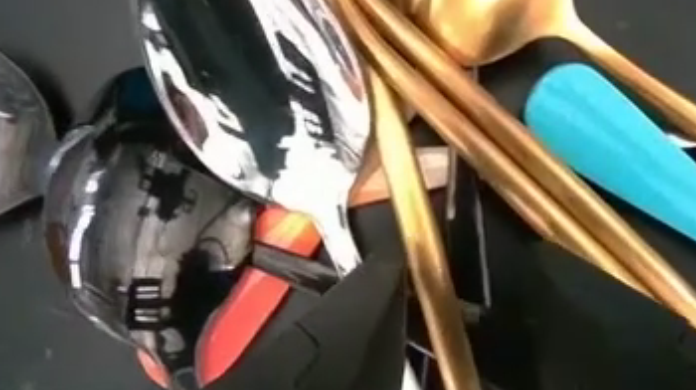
### Want the light-blue handle closer to the image centre? Push it from which side, right or left?
right

### After a quarter turn to the left, which edge would the light-blue handle be closer to, the bottom or top?
top

